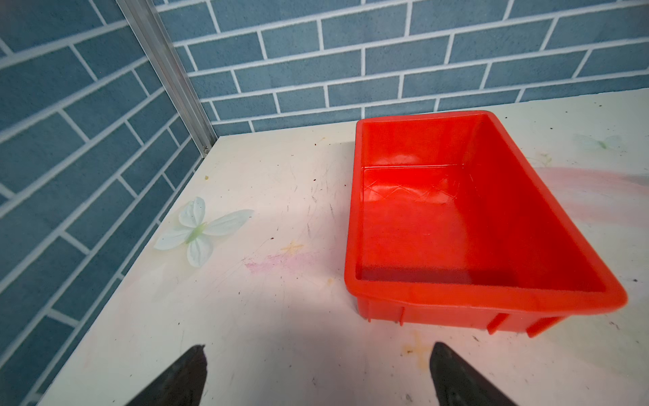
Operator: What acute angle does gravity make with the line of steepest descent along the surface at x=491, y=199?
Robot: 3°
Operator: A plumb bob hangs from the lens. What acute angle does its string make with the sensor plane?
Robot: 43°
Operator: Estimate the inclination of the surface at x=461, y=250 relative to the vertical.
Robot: 89°
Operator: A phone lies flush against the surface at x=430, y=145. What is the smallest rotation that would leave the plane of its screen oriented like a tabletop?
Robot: 90°
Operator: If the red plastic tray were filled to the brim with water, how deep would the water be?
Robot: 6cm
